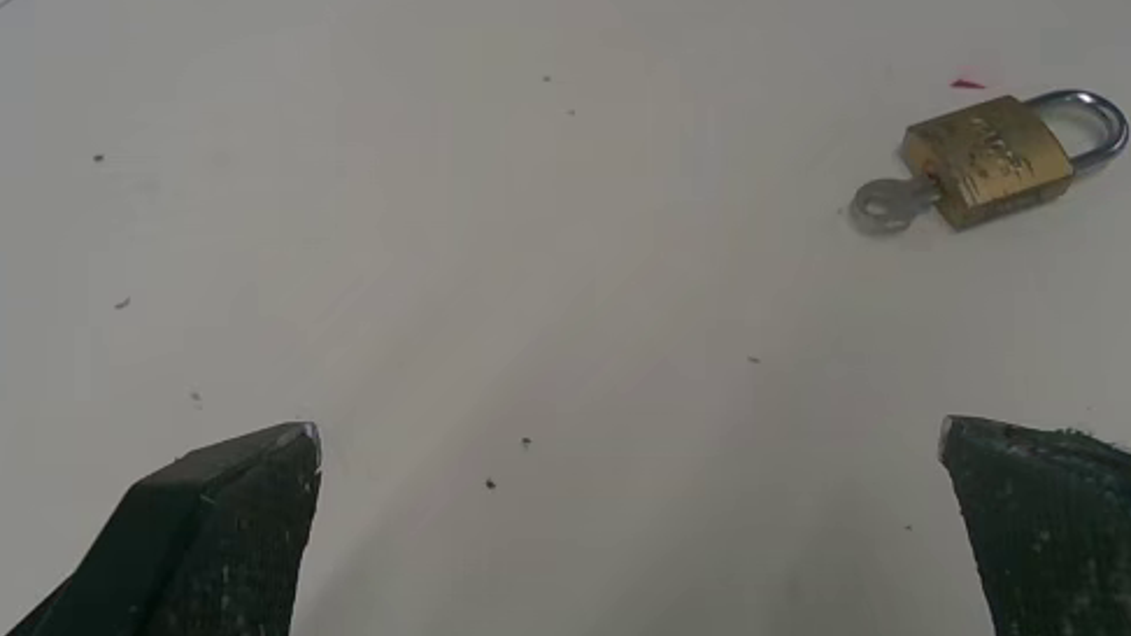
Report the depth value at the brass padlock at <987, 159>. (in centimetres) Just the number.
17.0
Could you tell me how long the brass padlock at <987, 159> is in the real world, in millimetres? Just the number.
57
